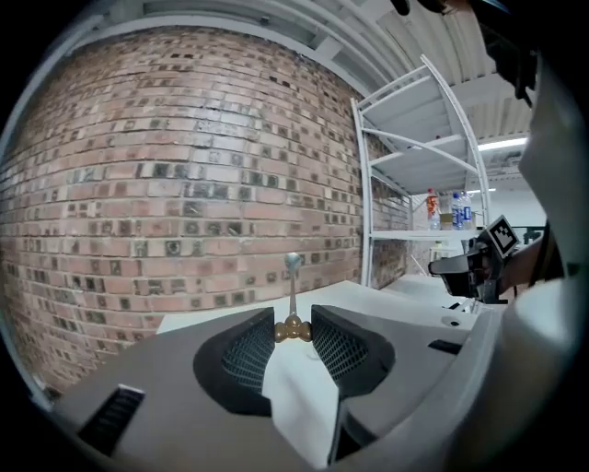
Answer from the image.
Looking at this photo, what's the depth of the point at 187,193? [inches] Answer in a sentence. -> Seen from the camera, the point at 187,193 lies at a depth of 13.9 in.
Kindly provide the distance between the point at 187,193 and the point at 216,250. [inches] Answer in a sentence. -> distance from the point at 187,193 to the point at 216,250 is roughly 7.9 in
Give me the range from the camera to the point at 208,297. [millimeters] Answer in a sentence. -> In camera coordinates, the point at 208,297 has a depth of 381 mm.
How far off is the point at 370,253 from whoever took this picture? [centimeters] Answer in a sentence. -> The range from the camera to the point at 370,253 is 71.9 cm.
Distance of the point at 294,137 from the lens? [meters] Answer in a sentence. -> The depth of the point at 294,137 is 0.543 m.
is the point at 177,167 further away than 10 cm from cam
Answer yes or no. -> yes
